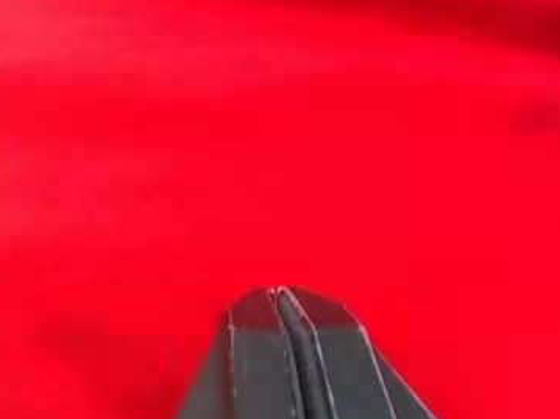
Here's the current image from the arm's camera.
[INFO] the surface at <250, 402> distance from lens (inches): 2.5
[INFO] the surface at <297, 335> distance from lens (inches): 2.9
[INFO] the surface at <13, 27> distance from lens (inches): 6.6
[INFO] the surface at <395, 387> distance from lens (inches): 2.7
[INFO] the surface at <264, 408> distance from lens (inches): 2.5
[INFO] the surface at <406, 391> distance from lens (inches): 2.7
